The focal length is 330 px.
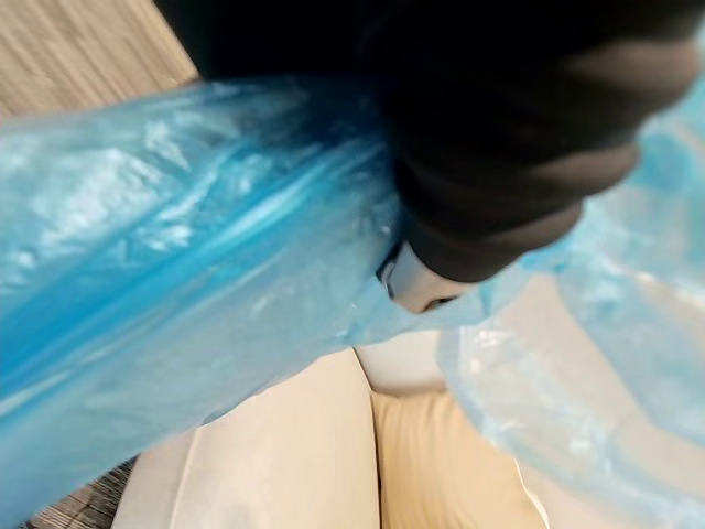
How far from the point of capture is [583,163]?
3.04 inches

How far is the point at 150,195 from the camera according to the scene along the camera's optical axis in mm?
83

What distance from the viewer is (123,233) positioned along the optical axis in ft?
0.265

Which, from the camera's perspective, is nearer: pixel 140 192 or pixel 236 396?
pixel 140 192

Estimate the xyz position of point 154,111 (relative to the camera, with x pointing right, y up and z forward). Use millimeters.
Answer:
(-54, 42, 87)

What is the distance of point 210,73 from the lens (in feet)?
0.415

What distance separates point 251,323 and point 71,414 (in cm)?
5.5

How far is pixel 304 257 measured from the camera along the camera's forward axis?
10.8cm

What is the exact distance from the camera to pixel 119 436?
113mm

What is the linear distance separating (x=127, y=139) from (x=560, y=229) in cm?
12.1

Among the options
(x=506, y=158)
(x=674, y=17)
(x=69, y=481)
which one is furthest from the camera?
(x=69, y=481)

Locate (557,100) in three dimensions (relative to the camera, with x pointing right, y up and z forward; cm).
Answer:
(3.6, 3.2, 6.1)

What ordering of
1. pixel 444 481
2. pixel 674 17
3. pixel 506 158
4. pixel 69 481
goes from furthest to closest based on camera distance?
pixel 444 481 > pixel 69 481 > pixel 506 158 > pixel 674 17

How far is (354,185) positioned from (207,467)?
455mm

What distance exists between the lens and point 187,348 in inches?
4.11

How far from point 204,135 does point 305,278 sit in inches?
2.03

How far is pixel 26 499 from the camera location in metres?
0.107

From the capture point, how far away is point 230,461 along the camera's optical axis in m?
0.425

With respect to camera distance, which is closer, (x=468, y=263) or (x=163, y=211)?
(x=163, y=211)

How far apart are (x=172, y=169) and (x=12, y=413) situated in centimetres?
7.4

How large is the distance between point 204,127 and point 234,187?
0.018 meters

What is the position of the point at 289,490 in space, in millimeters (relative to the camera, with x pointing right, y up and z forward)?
(-102, -304, 465)

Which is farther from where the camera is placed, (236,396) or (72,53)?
(72,53)
